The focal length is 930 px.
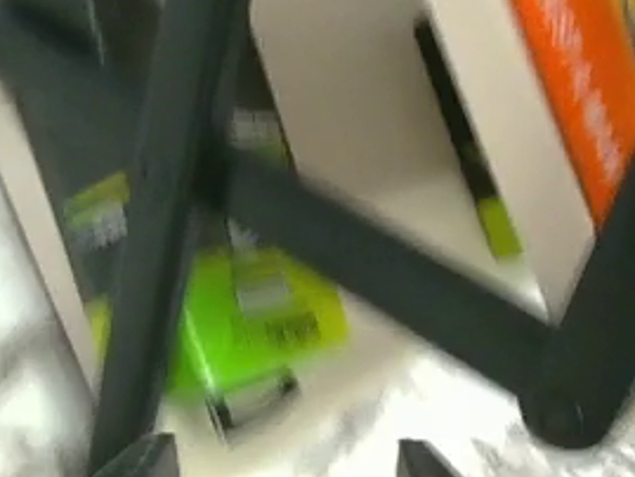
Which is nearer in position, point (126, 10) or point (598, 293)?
point (598, 293)

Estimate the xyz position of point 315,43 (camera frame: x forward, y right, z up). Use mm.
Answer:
(565, -1, 114)

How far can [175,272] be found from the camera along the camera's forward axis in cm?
31.4

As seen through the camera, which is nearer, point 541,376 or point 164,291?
point 541,376

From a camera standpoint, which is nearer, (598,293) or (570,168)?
(598,293)

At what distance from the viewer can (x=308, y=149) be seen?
0.522 metres

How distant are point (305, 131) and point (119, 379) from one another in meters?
0.233

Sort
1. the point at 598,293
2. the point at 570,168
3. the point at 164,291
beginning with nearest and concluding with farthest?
the point at 598,293 < the point at 570,168 < the point at 164,291

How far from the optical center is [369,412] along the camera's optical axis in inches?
21.18

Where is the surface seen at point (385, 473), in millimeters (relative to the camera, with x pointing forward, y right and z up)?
(532, 40, -138)

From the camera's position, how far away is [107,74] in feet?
1.126

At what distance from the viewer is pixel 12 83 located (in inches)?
14.10

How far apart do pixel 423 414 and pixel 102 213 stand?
0.296 m

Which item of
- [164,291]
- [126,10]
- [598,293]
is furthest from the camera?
[126,10]

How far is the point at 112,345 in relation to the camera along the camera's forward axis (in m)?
0.330

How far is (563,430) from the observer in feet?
0.784

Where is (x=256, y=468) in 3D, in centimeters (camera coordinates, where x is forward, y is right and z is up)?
(41.5, -2.8, -10.5)

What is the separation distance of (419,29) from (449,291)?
448mm

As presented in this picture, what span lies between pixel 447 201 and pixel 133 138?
346 mm

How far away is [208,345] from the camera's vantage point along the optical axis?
1.121 ft

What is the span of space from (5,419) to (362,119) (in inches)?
11.97

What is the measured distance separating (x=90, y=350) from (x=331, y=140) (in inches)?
8.61

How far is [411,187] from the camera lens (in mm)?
601
